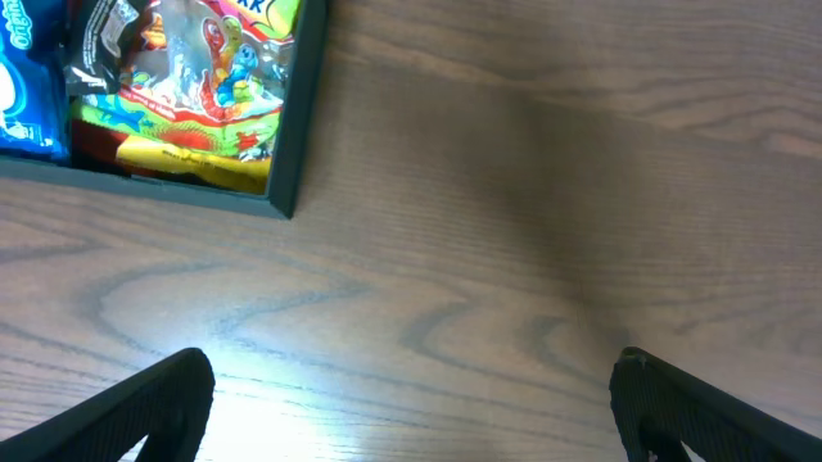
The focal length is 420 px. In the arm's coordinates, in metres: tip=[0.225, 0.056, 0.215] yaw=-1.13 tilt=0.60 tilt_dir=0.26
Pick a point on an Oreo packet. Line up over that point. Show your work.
Oreo packet: at (32, 87)
Spot straight below the gripper: (372, 322)
Error right in the image ~ -0.195 m
Error up in the image ~ 0.133 m
Image right, in the arm's axes = (cos(yaw), sin(yaw)) = (cos(-1.13), sin(-1.13)) = (0.427, -0.904)
Image up, in the arm's axes = (-sin(yaw), cos(yaw)) = (0.904, 0.427)
Move = error right * image right + error up * image up = -0.195 * (0.427, -0.904) + 0.133 * (0.904, 0.427) = (0.037, 0.233) m
Goal = tip + move = (0.225, 0.056) + (0.037, 0.233) = (0.262, 0.289) m
Distance to move = sqrt(0.037**2 + 0.233**2) = 0.236 m
Lined up already (within 0.02 m)? 0.236 >= 0.02, so no
